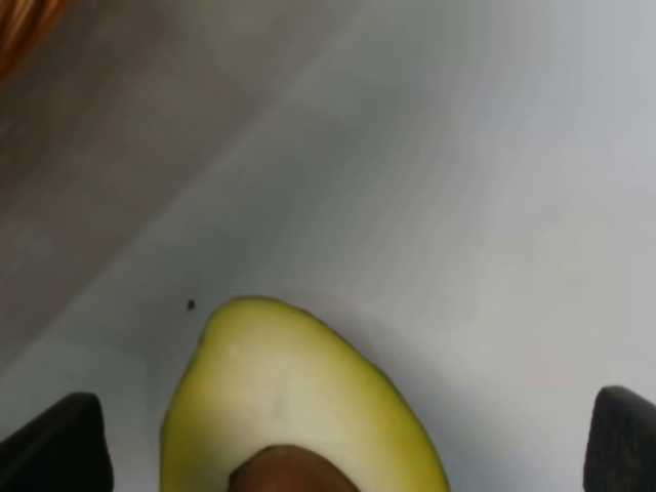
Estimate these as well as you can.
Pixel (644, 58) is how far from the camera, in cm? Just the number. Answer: 15.0
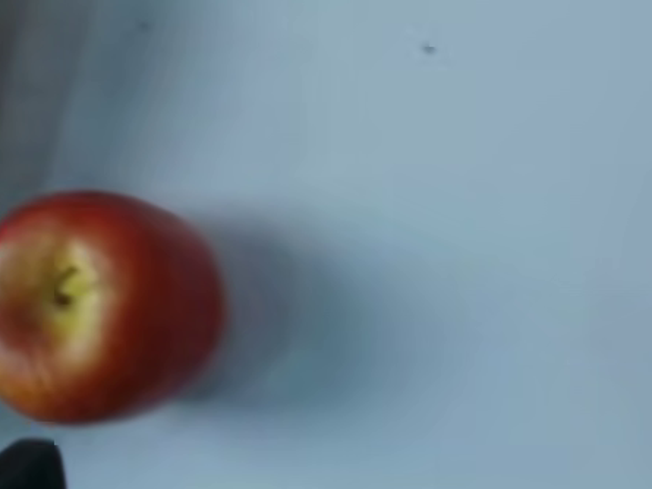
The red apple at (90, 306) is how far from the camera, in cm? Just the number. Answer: 27.6
